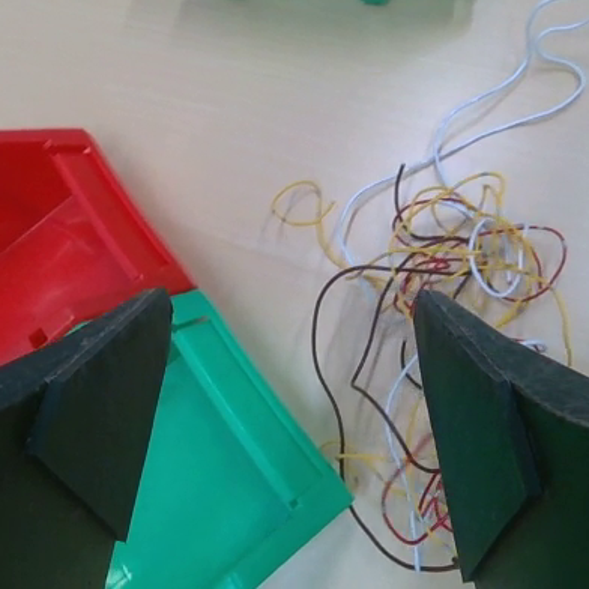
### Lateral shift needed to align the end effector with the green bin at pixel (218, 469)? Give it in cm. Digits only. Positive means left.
4.1

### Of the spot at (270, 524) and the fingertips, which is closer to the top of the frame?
the fingertips

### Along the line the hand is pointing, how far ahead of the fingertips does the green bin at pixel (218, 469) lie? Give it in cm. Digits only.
1.1

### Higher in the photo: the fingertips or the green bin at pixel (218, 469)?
the fingertips

